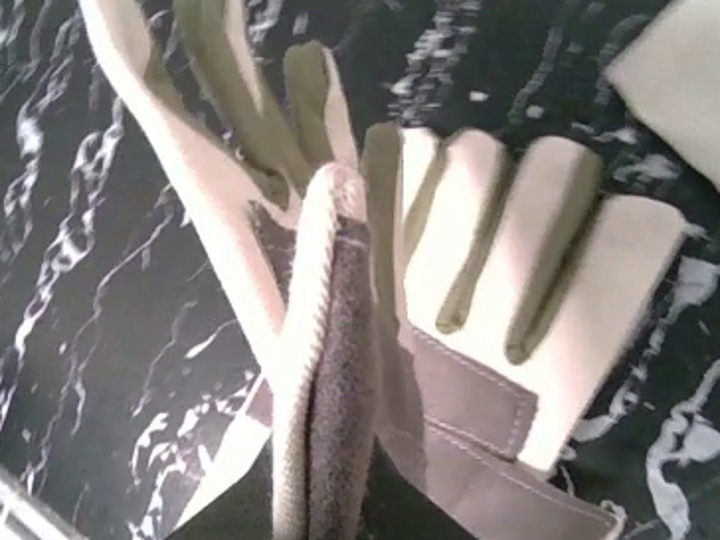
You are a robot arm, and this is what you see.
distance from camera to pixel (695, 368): 29.9 cm
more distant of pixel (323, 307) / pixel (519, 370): pixel (519, 370)
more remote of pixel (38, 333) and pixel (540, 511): pixel (38, 333)
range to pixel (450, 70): 35.8 cm
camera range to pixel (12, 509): 42.2 cm
